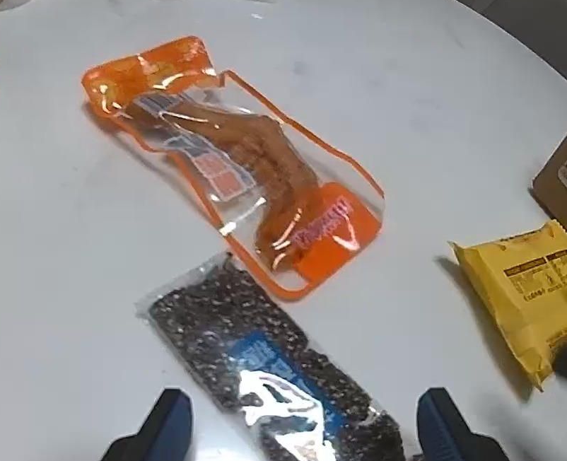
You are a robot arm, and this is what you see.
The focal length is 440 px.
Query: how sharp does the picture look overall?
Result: a bit soft and grainy
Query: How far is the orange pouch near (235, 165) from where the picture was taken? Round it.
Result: approx. 20 cm
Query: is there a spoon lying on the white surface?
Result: no, there's no spoon in view.
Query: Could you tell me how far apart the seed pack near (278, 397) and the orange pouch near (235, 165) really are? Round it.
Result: approx. 11 cm
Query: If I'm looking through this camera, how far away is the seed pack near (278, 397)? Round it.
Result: approx. 14 cm
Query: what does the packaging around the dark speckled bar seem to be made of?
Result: clear plastic
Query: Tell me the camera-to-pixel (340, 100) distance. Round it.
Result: approx. 28 cm
